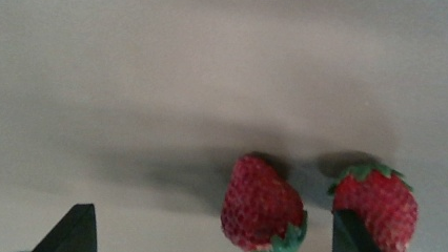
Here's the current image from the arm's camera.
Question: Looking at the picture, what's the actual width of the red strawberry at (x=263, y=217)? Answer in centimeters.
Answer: 3.4

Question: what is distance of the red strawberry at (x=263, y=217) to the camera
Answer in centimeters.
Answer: 14.0

